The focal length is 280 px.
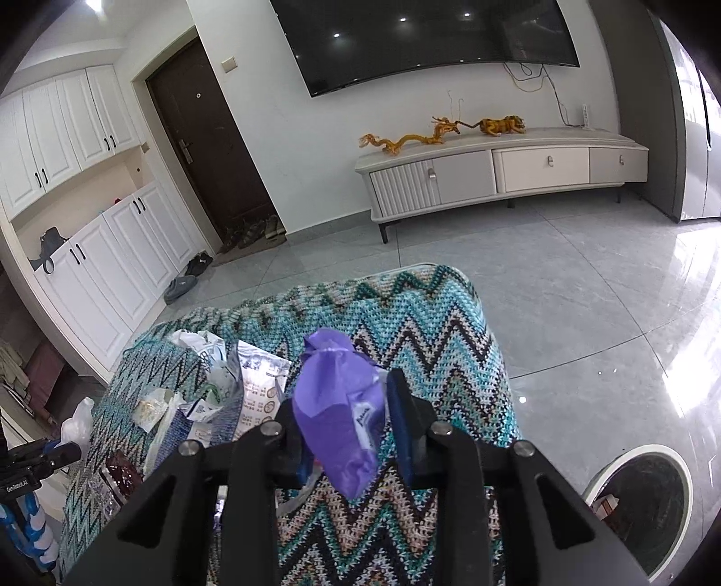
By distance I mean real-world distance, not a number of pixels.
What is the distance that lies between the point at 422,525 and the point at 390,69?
1524mm

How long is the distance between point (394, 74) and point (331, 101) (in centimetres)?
35.0

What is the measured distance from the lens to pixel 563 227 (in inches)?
39.82

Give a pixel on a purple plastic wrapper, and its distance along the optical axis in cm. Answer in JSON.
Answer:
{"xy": [338, 406], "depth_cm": 8.1}

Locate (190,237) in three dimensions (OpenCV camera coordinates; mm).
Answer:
(-1538, -612, 2184)

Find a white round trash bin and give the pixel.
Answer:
(640,496)

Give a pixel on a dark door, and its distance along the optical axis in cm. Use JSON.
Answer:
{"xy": [212, 149], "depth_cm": 186.1}

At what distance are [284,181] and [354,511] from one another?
163.7cm

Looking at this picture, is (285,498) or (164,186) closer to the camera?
(285,498)

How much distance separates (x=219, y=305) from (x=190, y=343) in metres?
1.410

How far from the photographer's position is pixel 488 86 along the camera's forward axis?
0.986 meters

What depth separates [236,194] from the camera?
2138 mm

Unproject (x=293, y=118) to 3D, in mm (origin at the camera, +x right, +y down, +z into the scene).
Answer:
(-338, -985, 1204)

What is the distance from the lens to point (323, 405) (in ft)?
0.270

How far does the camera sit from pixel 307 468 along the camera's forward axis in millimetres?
75

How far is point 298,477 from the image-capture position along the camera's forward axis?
68 millimetres

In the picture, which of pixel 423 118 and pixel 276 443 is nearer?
pixel 276 443

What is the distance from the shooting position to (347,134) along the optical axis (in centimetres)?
125.0

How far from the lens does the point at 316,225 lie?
65.29 inches

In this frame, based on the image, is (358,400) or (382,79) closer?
(358,400)
